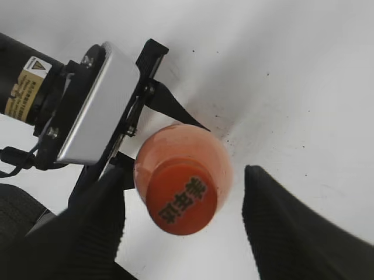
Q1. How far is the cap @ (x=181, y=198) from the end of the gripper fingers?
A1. 7 mm

